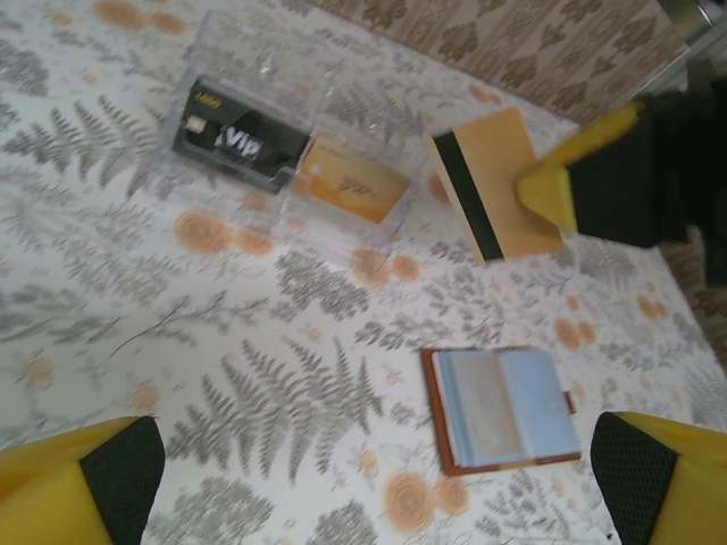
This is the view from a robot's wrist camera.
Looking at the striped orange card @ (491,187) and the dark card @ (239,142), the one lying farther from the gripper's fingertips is the dark card.
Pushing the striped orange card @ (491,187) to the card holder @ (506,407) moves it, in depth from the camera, farther
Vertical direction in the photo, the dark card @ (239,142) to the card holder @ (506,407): down.
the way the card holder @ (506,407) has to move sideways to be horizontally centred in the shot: left.
